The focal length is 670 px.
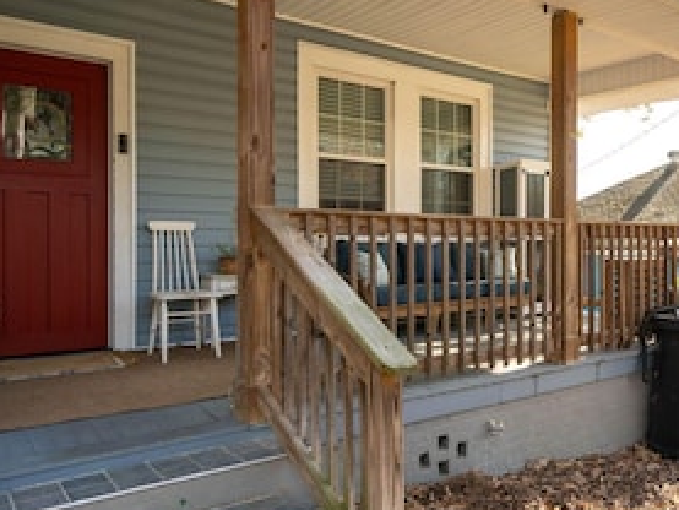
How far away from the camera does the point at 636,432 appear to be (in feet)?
14.4

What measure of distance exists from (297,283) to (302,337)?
22cm

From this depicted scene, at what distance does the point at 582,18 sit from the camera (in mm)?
4332

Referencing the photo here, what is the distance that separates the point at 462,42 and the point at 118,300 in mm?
3637

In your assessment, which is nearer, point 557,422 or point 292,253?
point 292,253

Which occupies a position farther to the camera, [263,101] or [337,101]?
[337,101]

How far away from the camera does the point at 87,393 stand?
12.7 ft

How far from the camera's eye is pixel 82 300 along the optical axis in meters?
5.02

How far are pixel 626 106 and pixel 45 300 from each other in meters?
6.04

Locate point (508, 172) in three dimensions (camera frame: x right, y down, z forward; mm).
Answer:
(1800, -861, 6755)

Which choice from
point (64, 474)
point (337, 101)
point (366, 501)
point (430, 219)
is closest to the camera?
point (366, 501)

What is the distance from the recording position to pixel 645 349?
439cm

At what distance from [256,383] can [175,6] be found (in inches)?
128

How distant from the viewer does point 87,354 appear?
499 cm

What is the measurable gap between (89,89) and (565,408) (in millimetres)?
3885

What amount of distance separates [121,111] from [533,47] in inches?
143

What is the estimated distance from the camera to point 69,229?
497 centimetres

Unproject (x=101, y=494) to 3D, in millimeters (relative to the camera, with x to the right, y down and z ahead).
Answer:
(-830, 872, 2685)

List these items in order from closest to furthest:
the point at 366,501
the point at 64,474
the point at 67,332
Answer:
the point at 366,501 < the point at 64,474 < the point at 67,332

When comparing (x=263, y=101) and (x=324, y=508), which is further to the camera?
(x=263, y=101)

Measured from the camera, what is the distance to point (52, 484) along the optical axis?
2.77m

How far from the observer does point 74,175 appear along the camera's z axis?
4.97m

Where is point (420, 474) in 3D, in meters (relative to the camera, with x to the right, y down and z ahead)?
(0.45, 1.15, 3.53)
